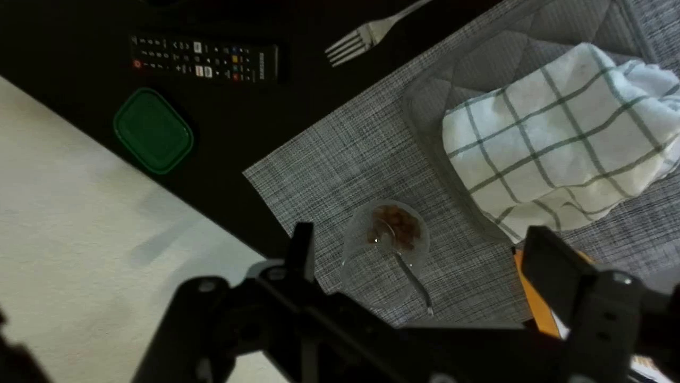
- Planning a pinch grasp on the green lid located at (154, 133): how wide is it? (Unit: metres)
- 0.094m
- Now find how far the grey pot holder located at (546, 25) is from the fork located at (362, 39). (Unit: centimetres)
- 16.3cm
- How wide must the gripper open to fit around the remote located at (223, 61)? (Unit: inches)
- 1.6in
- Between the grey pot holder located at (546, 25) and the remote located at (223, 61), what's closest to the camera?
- the grey pot holder
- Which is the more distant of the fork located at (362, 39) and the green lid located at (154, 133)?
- the green lid
